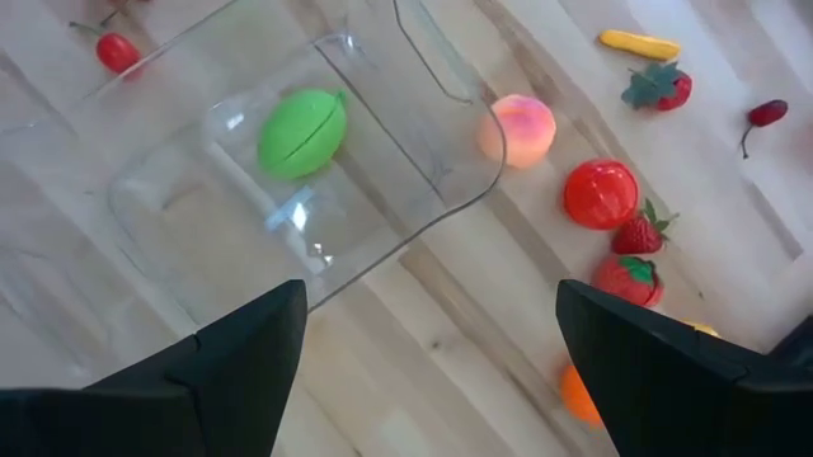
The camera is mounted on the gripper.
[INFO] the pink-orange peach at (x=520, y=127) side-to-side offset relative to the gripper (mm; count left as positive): -70
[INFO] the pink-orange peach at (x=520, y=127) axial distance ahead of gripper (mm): 199
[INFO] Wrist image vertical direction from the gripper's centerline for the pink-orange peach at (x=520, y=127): up
